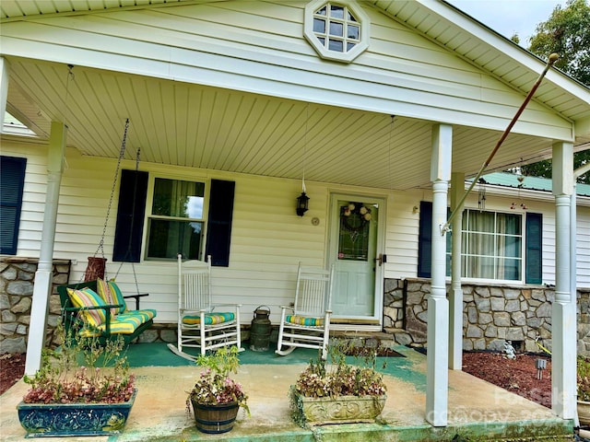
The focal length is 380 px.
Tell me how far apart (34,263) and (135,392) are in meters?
2.79

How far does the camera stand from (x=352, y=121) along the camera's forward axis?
3.14 meters

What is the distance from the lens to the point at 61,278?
444cm

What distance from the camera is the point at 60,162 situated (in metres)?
3.39

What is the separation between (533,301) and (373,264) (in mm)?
2638

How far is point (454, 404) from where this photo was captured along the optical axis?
10.3 feet

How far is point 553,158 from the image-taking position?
10.9 feet

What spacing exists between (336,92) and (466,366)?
3.81 m

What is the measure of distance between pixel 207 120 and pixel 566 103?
2.99m

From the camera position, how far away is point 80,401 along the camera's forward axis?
7.41ft

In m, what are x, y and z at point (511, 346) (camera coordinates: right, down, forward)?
(3.17, 1.85, 5.55)

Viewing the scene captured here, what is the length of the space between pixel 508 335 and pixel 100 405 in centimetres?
571

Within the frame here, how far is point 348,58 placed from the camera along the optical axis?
2.71 metres

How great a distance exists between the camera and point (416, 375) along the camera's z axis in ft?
12.9

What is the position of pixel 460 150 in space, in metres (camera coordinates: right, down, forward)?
(1.68, -0.72, 3.84)

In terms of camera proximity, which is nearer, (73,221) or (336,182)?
(73,221)

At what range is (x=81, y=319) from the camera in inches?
123

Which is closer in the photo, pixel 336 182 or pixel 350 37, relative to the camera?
pixel 350 37

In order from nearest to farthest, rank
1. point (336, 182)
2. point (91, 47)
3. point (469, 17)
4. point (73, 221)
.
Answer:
point (91, 47) < point (469, 17) < point (73, 221) < point (336, 182)

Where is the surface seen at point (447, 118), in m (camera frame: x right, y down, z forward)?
(1.18, -0.80, 2.93)

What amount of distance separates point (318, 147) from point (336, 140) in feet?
1.01

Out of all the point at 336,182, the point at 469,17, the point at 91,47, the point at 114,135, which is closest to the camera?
the point at 91,47

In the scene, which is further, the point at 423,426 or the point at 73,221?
the point at 73,221
